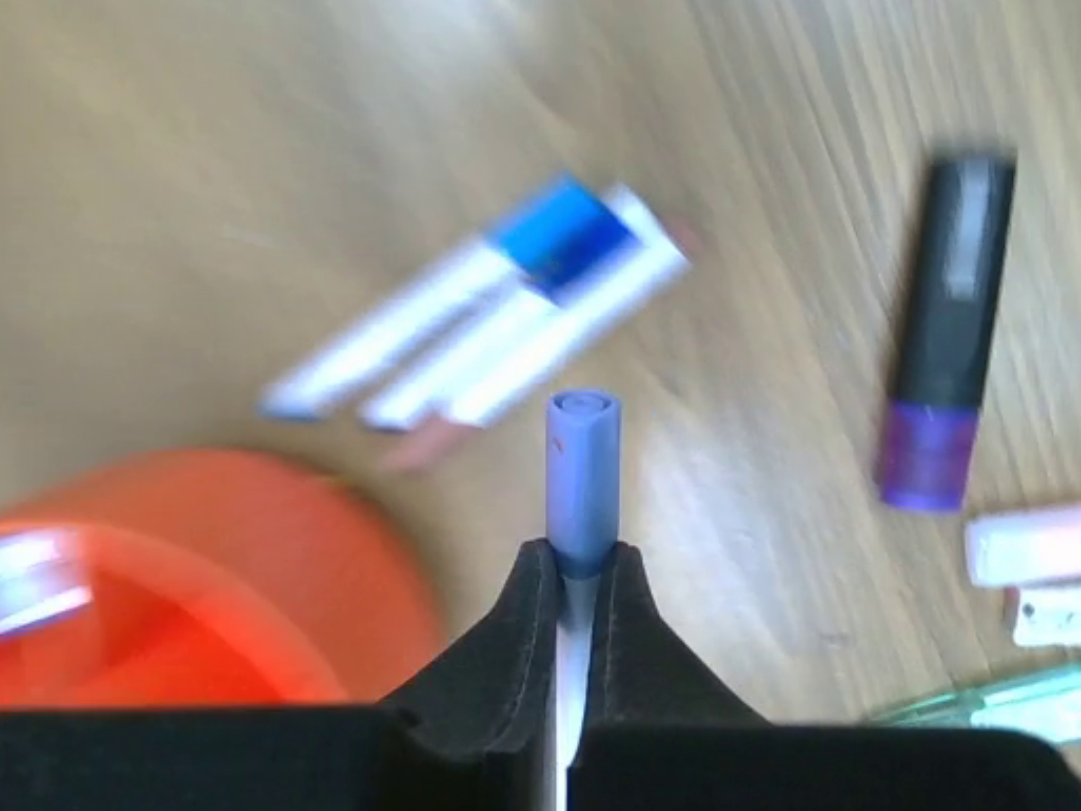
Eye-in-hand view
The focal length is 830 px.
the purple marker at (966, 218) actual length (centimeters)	10.5
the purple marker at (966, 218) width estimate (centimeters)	2.5
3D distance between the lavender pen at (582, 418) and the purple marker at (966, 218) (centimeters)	16.0
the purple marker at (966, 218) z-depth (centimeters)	23.0
